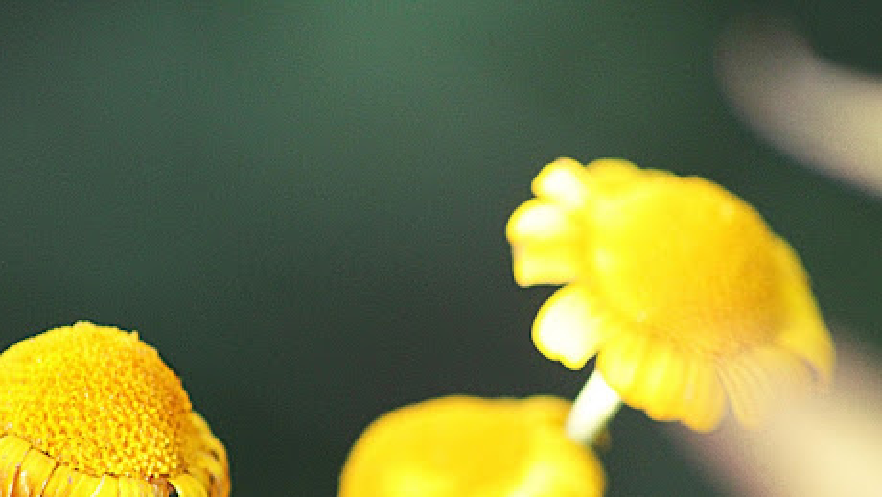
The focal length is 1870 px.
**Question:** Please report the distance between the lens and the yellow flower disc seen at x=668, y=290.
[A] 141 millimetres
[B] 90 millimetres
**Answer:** [A]

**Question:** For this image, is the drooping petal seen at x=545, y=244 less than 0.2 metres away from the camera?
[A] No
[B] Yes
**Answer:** [B]

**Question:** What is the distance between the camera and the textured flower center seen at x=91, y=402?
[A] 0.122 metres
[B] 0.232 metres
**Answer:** [A]

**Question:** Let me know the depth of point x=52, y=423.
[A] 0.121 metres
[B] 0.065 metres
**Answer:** [A]

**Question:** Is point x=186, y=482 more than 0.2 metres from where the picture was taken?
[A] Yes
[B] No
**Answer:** [B]

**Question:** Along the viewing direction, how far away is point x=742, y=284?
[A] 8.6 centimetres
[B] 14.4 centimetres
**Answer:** [B]

